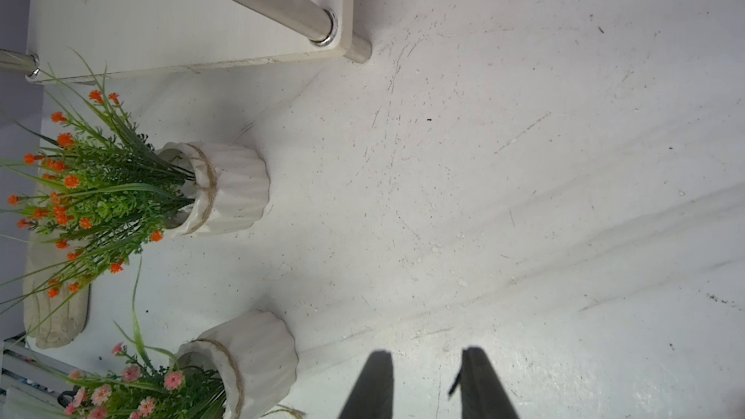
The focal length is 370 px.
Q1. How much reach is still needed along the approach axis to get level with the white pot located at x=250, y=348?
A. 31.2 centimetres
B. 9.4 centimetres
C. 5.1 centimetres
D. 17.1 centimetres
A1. D. 17.1 centimetres

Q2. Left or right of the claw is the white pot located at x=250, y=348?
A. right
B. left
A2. B. left

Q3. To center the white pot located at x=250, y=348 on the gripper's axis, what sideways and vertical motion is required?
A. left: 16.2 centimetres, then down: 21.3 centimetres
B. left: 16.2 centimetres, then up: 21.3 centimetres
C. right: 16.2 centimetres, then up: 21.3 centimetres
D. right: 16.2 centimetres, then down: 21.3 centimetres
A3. A. left: 16.2 centimetres, then down: 21.3 centimetres

